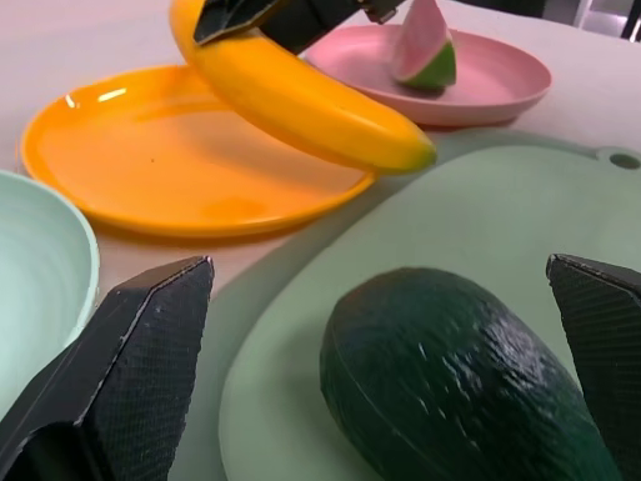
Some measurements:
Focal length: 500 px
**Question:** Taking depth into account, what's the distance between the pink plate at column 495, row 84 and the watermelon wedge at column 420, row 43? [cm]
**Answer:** 7.8 cm.

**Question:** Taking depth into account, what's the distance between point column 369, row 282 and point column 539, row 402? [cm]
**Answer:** 5.2 cm.

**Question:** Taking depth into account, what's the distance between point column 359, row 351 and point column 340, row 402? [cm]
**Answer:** 1.4 cm.

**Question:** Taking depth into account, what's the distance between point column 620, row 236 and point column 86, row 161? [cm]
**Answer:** 27.7 cm.

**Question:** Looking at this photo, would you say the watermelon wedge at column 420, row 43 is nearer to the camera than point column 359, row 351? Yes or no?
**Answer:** No.

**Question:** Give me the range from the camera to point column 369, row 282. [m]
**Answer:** 0.137 m.

